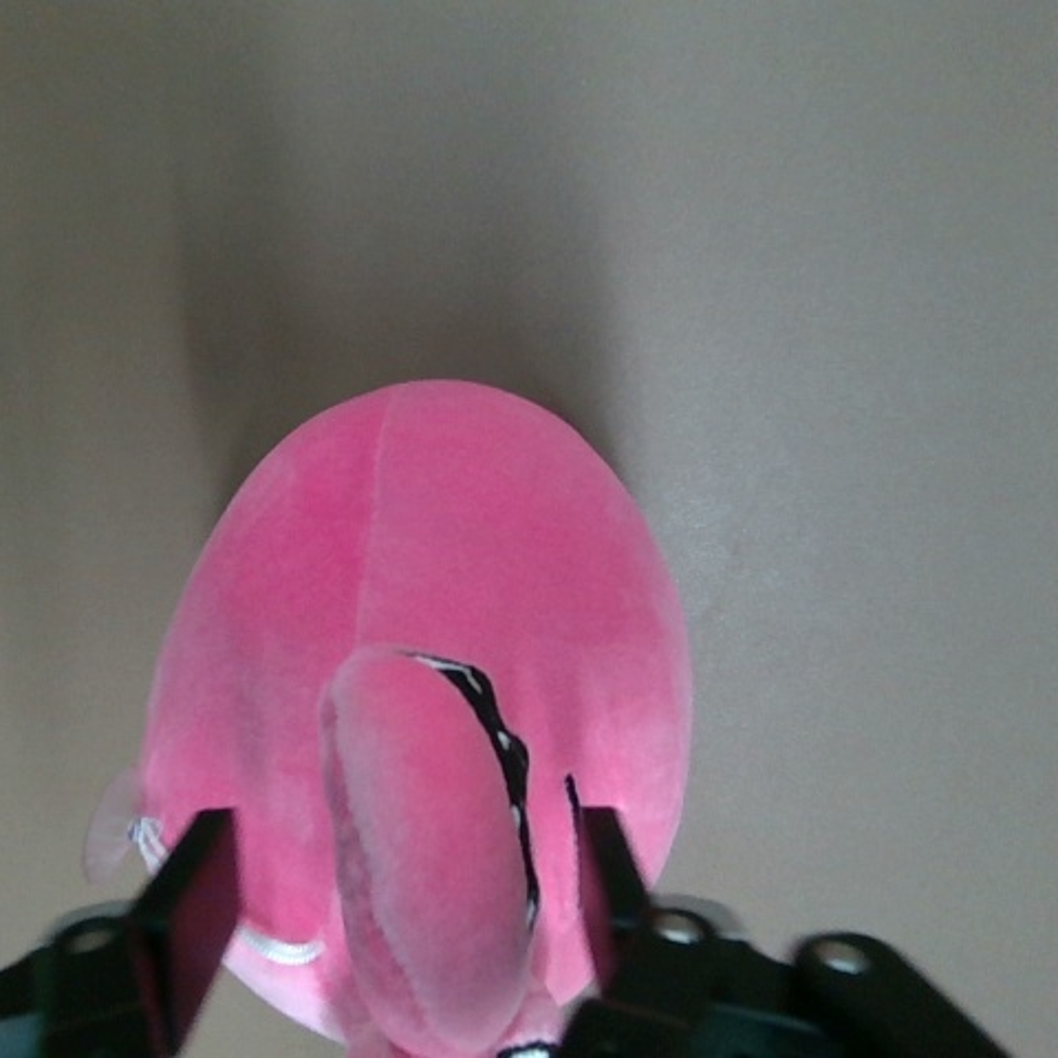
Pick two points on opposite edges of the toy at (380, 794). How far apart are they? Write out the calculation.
Real size ≈ 15.8 cm
Edges: (261, 993), (587, 449)
Size in the image = √((587 − 261)² + (993 − 449)²) = 634 px
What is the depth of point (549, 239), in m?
0.29
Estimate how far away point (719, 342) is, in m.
0.28
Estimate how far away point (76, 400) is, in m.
0.32
